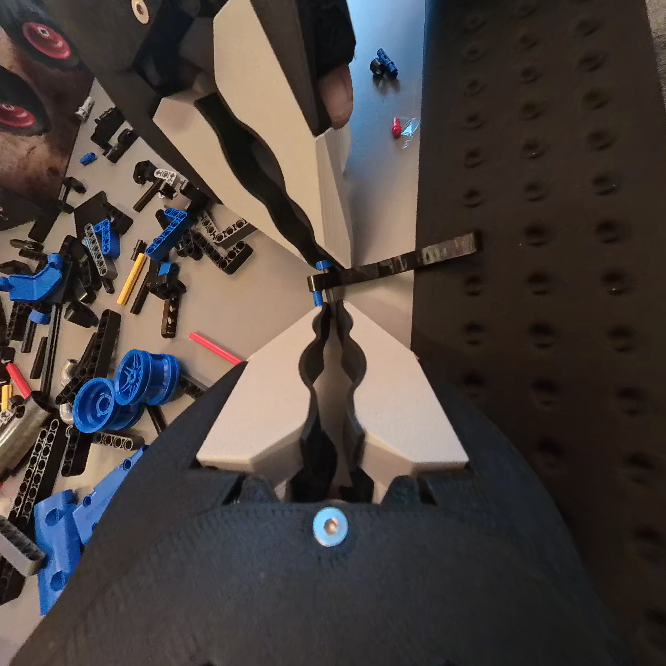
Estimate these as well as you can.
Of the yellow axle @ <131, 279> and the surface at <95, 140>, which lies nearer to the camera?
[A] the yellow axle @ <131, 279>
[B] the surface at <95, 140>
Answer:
A
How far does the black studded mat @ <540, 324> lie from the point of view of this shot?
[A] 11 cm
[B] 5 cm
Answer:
A
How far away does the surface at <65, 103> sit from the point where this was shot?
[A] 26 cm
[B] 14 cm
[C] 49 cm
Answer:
A
